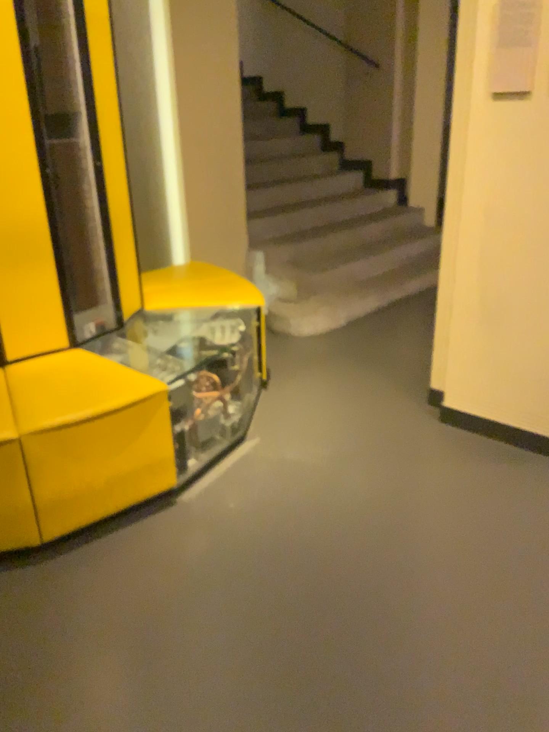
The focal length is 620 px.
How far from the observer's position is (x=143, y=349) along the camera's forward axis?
262 cm

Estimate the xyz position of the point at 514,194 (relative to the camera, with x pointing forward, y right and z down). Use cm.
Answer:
(232, 91, -62)

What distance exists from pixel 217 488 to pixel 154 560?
447 mm

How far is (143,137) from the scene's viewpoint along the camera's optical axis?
3.76 meters

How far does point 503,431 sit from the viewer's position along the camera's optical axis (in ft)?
8.72

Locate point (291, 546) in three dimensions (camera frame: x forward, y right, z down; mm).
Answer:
(2111, 63, 644)

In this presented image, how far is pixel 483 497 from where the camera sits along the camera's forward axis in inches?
91.4

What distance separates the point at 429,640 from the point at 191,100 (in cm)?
327

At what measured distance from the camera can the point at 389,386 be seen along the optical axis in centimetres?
327

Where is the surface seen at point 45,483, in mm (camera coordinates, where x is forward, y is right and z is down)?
(1992, -734, 404)

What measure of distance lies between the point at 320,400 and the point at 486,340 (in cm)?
89

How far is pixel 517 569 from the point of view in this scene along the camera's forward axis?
6.49 feet

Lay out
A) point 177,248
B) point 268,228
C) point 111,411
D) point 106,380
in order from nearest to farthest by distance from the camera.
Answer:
point 111,411, point 106,380, point 177,248, point 268,228

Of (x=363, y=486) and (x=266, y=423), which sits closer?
(x=363, y=486)

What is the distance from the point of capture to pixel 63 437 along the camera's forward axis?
6.41 ft

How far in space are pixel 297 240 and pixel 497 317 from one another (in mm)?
2497

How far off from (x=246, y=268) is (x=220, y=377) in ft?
5.03

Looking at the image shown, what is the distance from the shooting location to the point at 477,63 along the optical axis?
7.48ft

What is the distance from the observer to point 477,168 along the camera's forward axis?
2.39m

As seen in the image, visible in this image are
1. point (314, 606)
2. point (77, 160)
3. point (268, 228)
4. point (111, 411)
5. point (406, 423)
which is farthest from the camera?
point (268, 228)

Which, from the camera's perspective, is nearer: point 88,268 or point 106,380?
point 106,380

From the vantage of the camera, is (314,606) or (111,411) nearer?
(314,606)

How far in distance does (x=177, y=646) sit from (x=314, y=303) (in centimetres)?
281
